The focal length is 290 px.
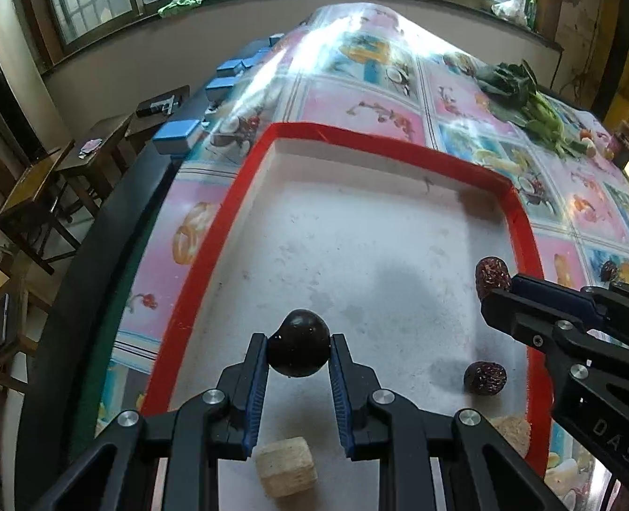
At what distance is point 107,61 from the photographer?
92.4 cm

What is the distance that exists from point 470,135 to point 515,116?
147mm

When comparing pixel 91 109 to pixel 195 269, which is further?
pixel 91 109

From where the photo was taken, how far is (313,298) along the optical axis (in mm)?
164

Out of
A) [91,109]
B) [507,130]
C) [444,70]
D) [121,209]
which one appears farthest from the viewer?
[91,109]

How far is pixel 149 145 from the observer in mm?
275

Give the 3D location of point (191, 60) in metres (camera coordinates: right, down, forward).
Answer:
(-0.543, -0.901, 1.014)

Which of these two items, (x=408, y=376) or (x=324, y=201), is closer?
(x=408, y=376)

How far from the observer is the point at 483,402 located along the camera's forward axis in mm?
130

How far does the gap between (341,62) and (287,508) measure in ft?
1.297

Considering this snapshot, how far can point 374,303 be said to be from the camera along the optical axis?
163mm

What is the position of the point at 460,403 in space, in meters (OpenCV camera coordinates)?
(0.082, 0.081, 0.131)

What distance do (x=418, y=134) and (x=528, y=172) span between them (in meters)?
0.135

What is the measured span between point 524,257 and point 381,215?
11.0 cm

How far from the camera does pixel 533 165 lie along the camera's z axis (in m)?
0.254

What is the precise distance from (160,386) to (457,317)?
17.0cm

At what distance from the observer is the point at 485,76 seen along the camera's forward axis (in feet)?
1.162

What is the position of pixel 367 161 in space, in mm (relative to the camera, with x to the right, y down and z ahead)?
(42, -74, 217)

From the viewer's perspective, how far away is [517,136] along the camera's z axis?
28.9 centimetres

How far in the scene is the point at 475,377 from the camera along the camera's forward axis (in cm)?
12.7

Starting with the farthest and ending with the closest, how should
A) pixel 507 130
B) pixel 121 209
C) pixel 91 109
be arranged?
1. pixel 91 109
2. pixel 507 130
3. pixel 121 209

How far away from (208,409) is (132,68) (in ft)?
5.210

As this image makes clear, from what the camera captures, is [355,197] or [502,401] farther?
[355,197]
